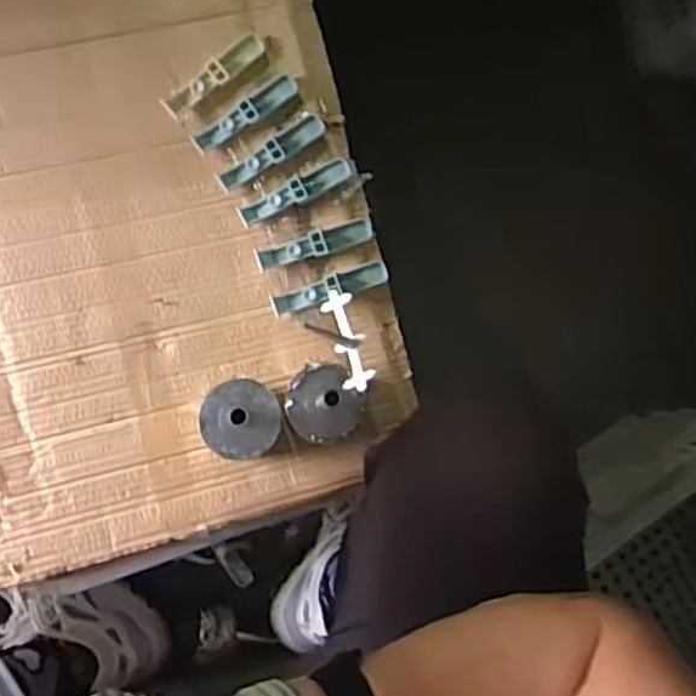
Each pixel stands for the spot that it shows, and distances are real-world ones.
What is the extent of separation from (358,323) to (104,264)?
0.218 m

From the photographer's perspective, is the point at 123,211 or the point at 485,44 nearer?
the point at 123,211

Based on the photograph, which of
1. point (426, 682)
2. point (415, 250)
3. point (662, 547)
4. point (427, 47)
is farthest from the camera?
point (415, 250)

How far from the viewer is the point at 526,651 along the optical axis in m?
0.391

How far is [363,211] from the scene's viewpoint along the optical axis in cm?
63.5

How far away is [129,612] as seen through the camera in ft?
2.673

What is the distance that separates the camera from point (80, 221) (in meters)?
0.600

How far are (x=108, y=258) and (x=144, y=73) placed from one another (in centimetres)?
16.2

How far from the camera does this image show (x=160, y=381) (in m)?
0.597

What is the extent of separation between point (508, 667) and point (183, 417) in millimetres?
327

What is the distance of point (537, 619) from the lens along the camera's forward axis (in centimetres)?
39.7

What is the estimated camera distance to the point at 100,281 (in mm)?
594

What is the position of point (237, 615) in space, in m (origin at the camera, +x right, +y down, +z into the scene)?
(-0.134, 0.323, 0.874)

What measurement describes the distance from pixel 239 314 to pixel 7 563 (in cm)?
26.6

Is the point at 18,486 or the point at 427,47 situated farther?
the point at 427,47

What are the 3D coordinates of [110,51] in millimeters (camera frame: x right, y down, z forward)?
(-200, -250, 607)

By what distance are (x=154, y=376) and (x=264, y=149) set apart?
0.213 metres

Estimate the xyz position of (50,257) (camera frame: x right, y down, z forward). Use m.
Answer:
(-0.244, -0.074, 0.592)

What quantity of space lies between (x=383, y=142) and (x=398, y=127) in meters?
0.037

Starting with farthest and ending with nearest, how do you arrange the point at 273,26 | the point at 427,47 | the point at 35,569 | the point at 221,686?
the point at 427,47 > the point at 221,686 > the point at 273,26 > the point at 35,569

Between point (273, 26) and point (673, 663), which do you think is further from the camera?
point (273, 26)

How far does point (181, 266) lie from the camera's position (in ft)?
1.992

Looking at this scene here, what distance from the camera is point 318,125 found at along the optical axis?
62.6 cm
